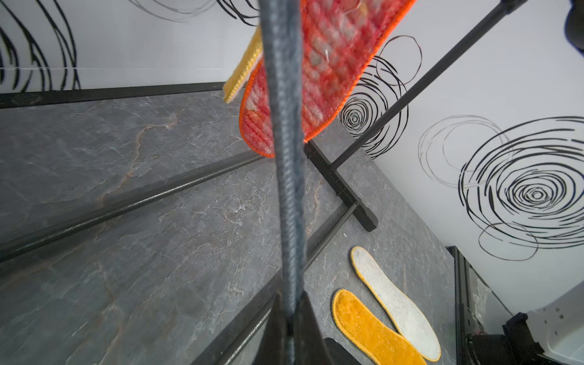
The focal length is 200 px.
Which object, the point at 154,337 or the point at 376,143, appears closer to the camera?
the point at 154,337

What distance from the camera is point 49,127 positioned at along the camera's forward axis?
0.763 ft

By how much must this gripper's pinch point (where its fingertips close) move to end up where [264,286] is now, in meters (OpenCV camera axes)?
(-0.035, 0.078, 0.181)

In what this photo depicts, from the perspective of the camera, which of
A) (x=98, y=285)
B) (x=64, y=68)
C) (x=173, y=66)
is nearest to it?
(x=98, y=285)

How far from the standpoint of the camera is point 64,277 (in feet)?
0.599

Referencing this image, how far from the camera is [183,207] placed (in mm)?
270

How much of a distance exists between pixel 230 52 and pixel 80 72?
0.864ft

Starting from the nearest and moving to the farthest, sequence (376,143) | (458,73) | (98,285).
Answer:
(98,285)
(458,73)
(376,143)

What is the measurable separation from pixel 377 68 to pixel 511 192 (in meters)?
0.488

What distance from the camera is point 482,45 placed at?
48.3 cm

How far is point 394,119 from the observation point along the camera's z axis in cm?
64.7

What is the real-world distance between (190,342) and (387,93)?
0.720 meters

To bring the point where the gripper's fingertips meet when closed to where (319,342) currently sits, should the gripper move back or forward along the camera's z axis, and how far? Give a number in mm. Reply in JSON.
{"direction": "back", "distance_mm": 32}

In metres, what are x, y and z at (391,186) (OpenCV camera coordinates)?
(0.319, 0.007, 0.641)

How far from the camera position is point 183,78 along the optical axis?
40.5cm

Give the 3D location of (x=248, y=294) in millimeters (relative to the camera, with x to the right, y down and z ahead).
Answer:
(-53, 131, 260)

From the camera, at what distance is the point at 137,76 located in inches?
13.45

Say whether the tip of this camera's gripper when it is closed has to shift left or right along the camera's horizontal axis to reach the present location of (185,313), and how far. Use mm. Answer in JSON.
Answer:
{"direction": "left", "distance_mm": 111}

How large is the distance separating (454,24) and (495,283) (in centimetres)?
72.4

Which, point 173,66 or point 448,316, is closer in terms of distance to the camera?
point 173,66

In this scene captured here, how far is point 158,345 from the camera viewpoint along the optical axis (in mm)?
193

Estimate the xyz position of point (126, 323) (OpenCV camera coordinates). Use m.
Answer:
(-0.153, 0.121, 0.189)

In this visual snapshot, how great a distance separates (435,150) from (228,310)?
671 mm

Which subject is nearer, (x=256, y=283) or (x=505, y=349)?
(x=256, y=283)

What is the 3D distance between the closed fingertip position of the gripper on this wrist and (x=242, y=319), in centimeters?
18.6

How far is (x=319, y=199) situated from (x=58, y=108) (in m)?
0.404

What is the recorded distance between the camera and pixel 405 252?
0.501 metres
